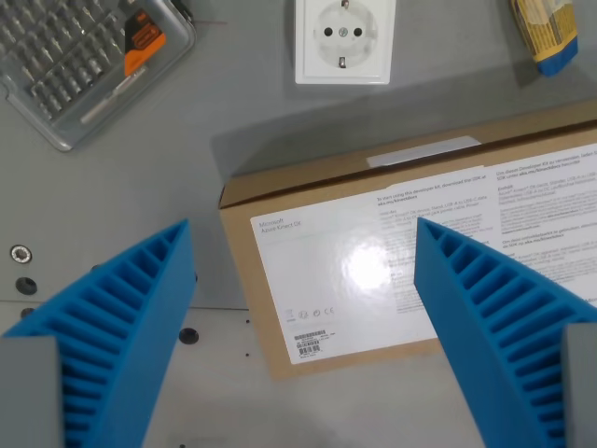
pixel 105,171 distance from viewpoint (centimetres) = 44.0
pixel 512,173 range from camera (centimetres) = 37.7
pixel 384,101 depth estimate (centimetres) = 41.8
depth at pixel 437,99 (centimetres) = 41.7
sensor-to-pixel 246,296 distance (centimetres) = 41.4
viewer distance to pixel 284,171 (centimetres) = 42.5
real distance pixel 512,173 to pixel 437,99 (centimetres) = 8.2
